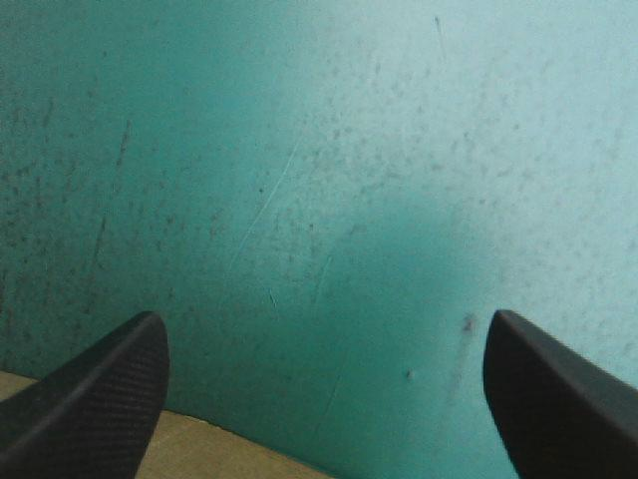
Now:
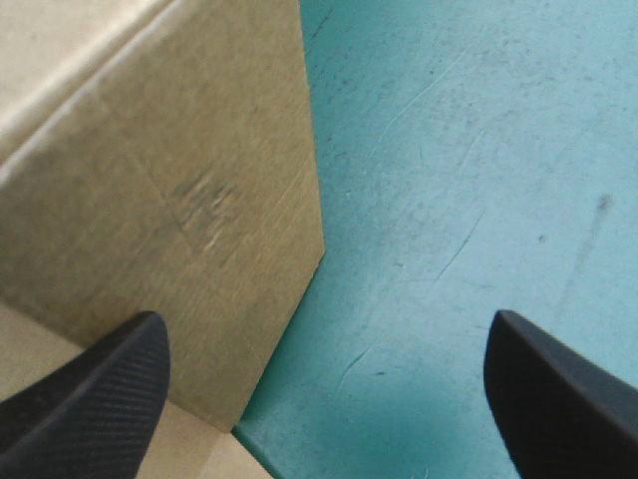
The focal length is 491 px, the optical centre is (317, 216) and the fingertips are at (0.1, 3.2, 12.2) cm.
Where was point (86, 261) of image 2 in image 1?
out of view
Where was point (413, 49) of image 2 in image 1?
[235, 164]
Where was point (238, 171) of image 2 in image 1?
out of view
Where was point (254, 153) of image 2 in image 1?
out of view
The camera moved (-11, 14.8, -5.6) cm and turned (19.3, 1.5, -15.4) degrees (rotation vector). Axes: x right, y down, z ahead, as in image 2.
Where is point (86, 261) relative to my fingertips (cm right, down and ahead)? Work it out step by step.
Same point in image 1: out of view, so can't triangulate
Depth by eye ≈ 9.5 cm
Right of the camera = (x − centre x) × depth / focal length = (86 − 317) × 9.5 / 491 = -4.5 cm
Down from the camera = (y − centre y) × depth / focal length = (261 − 216) × 9.5 / 491 = 0.9 cm
Offset = (right, down, depth) − fingertips = (-4.5, 0.9, 9.5) − (0.1, 3.2, 12.2) = (-4.6, -2.3, -2.7) cm
Between the fingers? no
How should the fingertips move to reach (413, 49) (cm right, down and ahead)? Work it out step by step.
Same point in image 1: (235, 164)
Lens distortion: small
With the camera's turn undone = (235, 164) rotated by (-19.3, -1.5, 15.4) degrees = (215, 307)
Disparity in y = 307 − 49 = 258 px
Pixels from centre = 307 − 216 = 91 px
Depth = (focal length × move down − pixels from centre × move ahead) / disparity = (491 × 14.8 − 91 × (-5.6)) / 258 = (7266.8 − (-509.6)) / 258 = 7776.4 / 258 = 30.1 cm
Right of the camera = (x − centre x) × depth / focal length = (413 − 317) × 30.1 / 491 = 5.9 cm
Down from the camera = (y − centre y) × depth / focal length = (49 − 216) × 30.1 / 491 = -10.2 cm
Offset = (right, down, depth) − fingertips = (5.9, -10.2, 30.1) − (0.1, 3.2, 12.2) = (5.8, -13.4, 17.9) cm
Between the fingers? no
